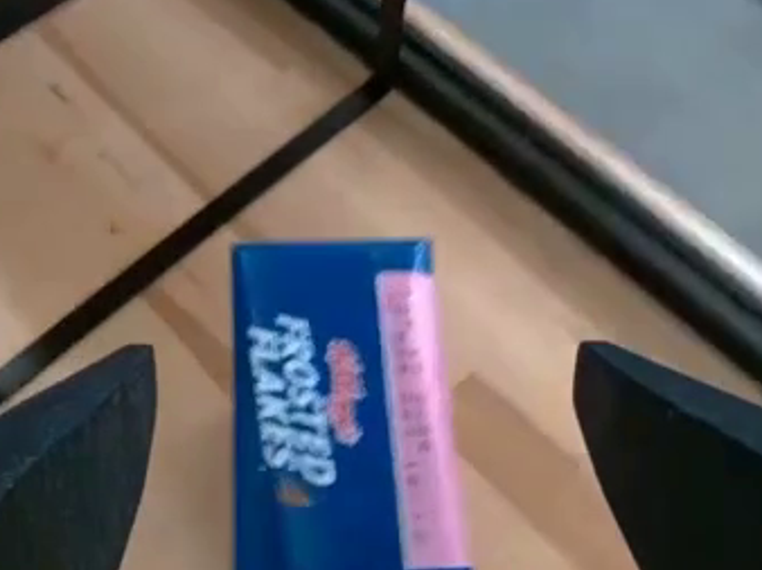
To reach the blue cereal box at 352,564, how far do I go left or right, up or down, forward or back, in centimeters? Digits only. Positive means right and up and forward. -0.3, -3.7, -0.1
